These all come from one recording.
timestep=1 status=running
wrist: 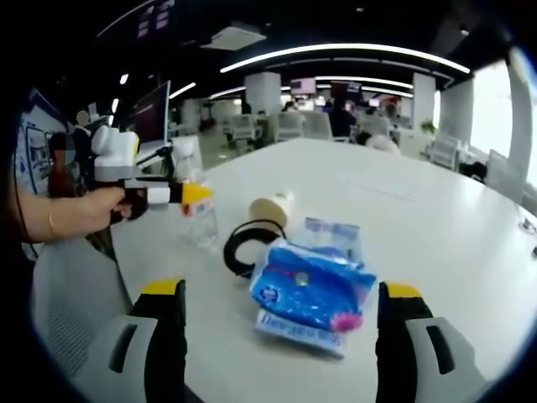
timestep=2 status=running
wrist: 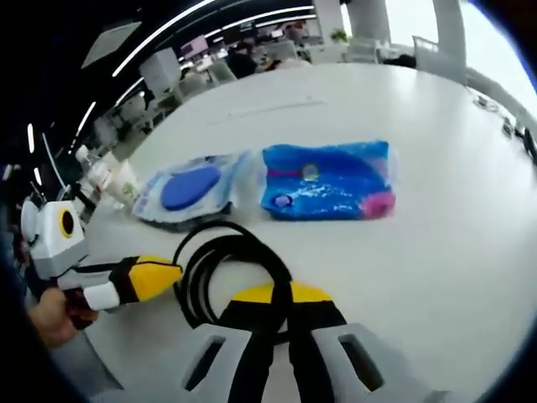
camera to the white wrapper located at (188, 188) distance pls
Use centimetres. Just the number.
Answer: 21.8
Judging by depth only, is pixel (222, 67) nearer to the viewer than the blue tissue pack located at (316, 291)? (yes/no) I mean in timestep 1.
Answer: No
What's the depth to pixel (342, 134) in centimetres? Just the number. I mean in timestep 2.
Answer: 23.7
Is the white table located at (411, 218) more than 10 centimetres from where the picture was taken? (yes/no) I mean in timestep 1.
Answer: Yes
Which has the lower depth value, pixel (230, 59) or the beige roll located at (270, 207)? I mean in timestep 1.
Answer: beige roll located at (270, 207)
